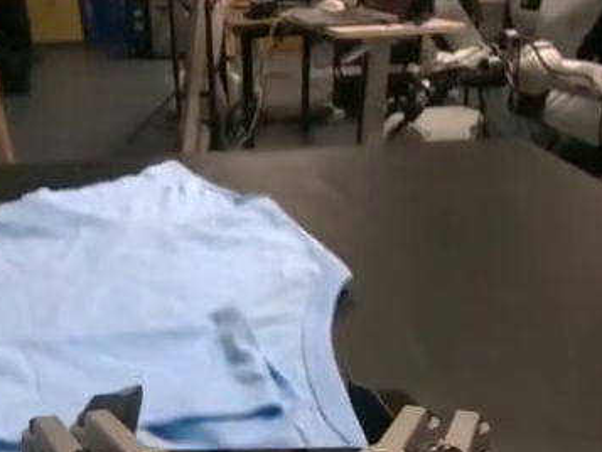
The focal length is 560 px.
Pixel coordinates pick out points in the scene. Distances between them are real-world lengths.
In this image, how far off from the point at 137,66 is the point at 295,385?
5538 millimetres

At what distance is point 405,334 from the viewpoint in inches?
12.94

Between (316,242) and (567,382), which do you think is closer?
(567,382)

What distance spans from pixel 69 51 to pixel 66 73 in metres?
0.906

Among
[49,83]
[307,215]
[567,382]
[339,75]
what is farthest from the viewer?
[49,83]

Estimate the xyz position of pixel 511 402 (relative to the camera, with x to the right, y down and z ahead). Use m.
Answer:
(0.102, 0.087, 0.282)

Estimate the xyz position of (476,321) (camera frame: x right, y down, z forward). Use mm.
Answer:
(102, 57, 342)

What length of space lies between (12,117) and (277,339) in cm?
421.2

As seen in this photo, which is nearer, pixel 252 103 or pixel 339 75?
pixel 252 103

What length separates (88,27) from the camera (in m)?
5.907

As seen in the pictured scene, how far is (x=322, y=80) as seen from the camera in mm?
4235

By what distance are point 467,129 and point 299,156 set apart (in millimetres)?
2366

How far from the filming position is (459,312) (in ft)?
1.148

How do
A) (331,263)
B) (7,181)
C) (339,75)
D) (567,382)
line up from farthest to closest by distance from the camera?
1. (339,75)
2. (7,181)
3. (331,263)
4. (567,382)

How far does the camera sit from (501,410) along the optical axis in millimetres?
276

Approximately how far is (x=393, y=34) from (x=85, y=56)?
528.5 cm

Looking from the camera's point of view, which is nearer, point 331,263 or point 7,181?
point 331,263

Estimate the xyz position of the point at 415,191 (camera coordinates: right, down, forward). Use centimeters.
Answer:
(9.9, -3.0, 51.6)

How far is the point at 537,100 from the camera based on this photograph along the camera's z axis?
1.757 meters

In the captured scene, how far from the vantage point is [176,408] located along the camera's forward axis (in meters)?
0.266

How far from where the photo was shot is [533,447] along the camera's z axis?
25.6 cm

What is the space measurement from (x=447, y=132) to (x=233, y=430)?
2.648 metres

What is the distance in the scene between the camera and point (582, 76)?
1.418 m
